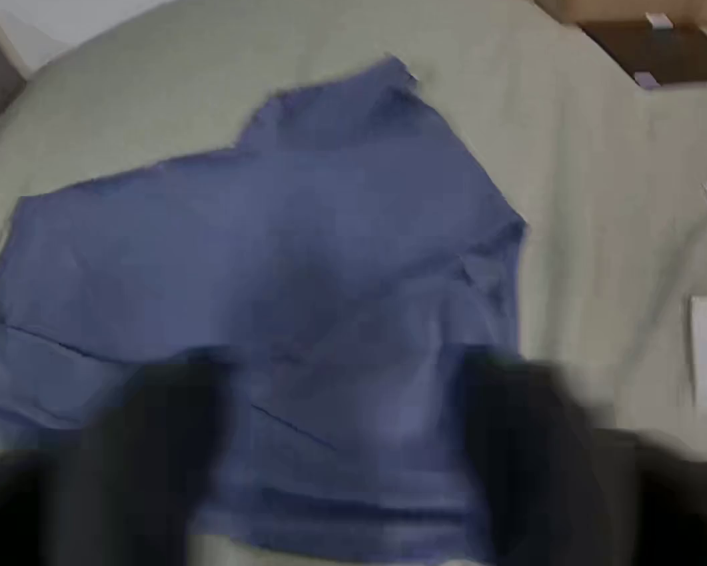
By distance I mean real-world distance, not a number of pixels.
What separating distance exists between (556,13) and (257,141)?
19.29 inches

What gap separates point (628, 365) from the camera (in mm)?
235

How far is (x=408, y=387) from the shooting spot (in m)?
0.223

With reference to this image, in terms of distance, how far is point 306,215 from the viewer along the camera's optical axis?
304mm

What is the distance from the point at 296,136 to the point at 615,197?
0.334 metres

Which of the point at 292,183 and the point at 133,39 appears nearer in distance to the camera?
the point at 292,183

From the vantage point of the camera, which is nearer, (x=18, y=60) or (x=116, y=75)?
(x=116, y=75)

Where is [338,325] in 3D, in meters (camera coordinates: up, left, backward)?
(-0.028, 0.010, -0.255)

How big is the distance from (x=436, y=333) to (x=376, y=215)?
0.346ft

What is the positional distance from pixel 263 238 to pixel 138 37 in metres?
0.861

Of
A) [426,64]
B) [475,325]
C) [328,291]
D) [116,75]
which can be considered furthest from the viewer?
[116,75]

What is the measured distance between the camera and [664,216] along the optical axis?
0.271 metres

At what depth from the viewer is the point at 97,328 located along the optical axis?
0.321 metres

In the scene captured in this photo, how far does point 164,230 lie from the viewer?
371 mm

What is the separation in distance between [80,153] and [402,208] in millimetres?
563

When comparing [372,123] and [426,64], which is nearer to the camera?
[372,123]

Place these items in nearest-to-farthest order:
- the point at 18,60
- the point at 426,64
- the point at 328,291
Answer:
the point at 328,291
the point at 426,64
the point at 18,60

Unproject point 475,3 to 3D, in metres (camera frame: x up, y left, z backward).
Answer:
(0.440, -0.209, -0.475)

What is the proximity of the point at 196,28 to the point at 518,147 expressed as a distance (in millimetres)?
724

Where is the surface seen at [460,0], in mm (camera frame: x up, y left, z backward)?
(454, -188, -486)

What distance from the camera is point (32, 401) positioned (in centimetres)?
25.5

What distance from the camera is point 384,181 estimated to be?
0.335 meters

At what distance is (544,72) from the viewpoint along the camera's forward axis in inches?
14.78
